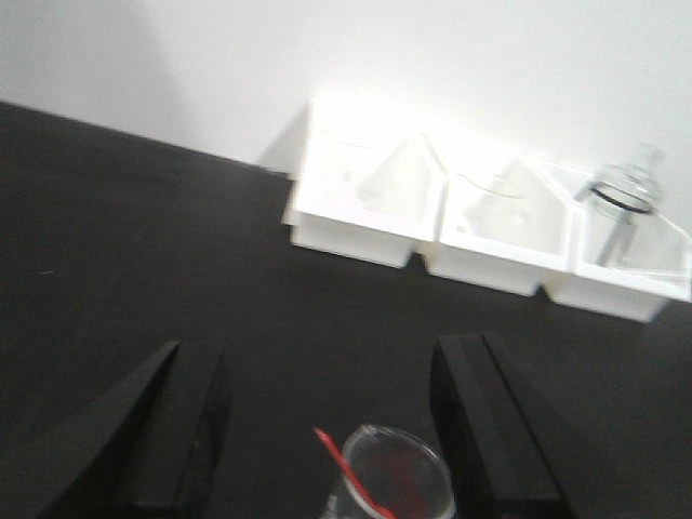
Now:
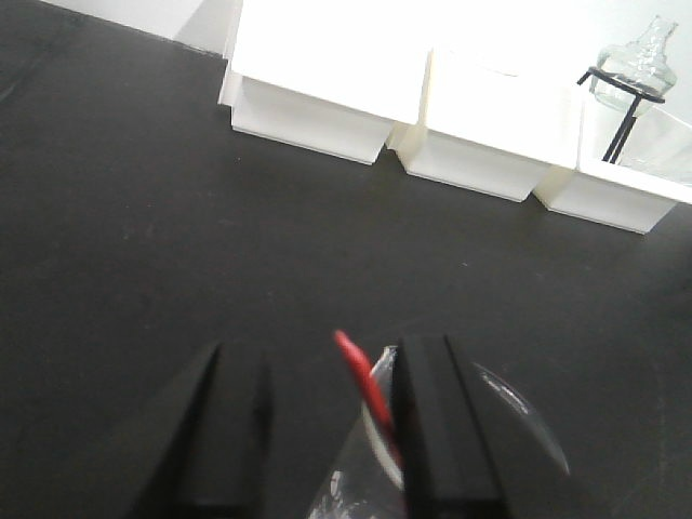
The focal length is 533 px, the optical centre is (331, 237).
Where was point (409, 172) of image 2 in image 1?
[431, 273]
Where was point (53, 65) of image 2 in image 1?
[172, 201]
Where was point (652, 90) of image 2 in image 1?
[640, 205]
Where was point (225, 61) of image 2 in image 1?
[292, 181]
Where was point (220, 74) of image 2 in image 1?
[287, 193]
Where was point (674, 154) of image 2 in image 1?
[668, 255]
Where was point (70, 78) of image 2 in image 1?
[184, 211]
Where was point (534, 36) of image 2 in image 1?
[548, 150]
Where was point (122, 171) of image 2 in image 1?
[218, 286]
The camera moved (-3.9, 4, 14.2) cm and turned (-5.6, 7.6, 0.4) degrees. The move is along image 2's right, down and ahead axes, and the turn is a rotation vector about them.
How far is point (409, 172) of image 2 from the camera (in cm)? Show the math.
Match in image 1: (431, 273)
Lens distortion: small
Corrected for the turn = (431, 273) rotated by (5.6, -7.6, -0.4) degrees = (359, 220)
Shift in x = 359 - 409 = -50 px
Pixels from centre = 359 - 331 = 28 px
Depth = (focal length * move right - pixels from centre * move ahead) / shift = (533 * (-3.9) - 28 * 14.2) / (-50) = (-2078.7 - 397.6) / (-50) = -2476.3 / (-50) = 49.5 cm
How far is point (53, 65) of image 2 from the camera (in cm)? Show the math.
Match in image 1: (172, 201)
Lens distortion: small
Corrected for the turn = (172, 201) rotated by (5.6, -7.6, -0.4) degrees = (88, 146)
Shift in y = 146 - 65 = 81 px
Pixels from centre = 146 - 237 = -91 px
Depth = (focal length * move down - pixels from centre * move ahead) / shift = (533 * 4 - (-91) * 14.2) / 81 = (2132 - (-1292.2)) / 81 = 3424.2 / 81 = 42.3 cm
